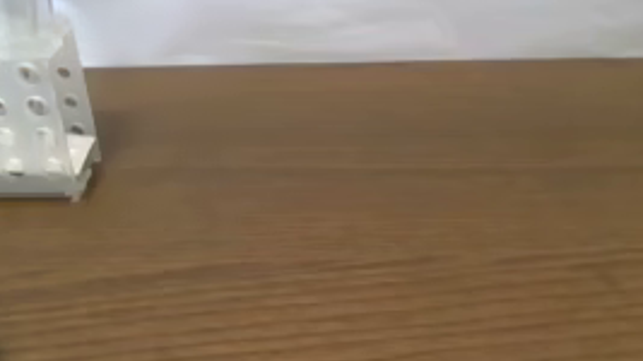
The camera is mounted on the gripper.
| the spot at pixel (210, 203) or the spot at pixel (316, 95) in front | spot at pixel (210, 203) |
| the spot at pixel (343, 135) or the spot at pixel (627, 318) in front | spot at pixel (627, 318) |
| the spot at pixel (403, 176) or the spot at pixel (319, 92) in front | spot at pixel (403, 176) |
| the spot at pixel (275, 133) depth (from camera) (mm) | 533 |
